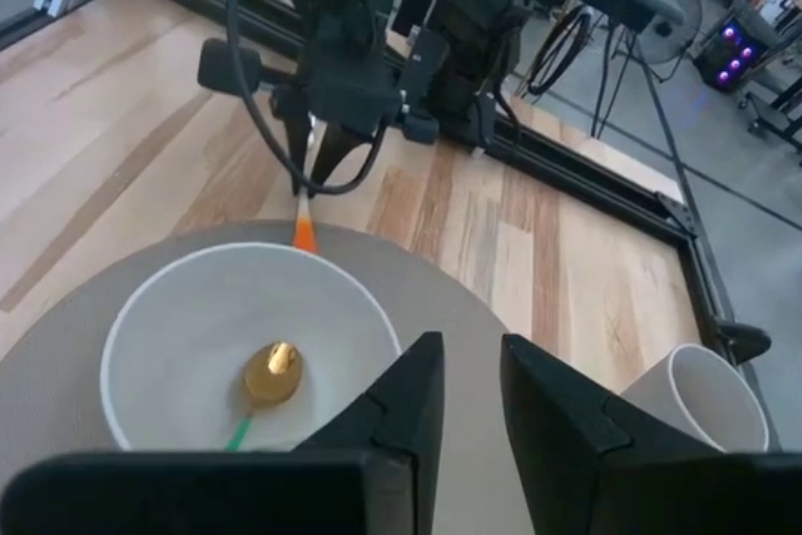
Input: Tapping the bowl @ (242, 296) on its left edge sends it which way, away from the centre or toward the centre of the image?
Output: toward the centre
Input: Which vertical edge of the picture, left or right, is furthest from the white cup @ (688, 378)?
Output: left
Input: If a hook dragged the white cup horizontally until it reached the nearer side edge of the picture, would it move right or left?
Output: right
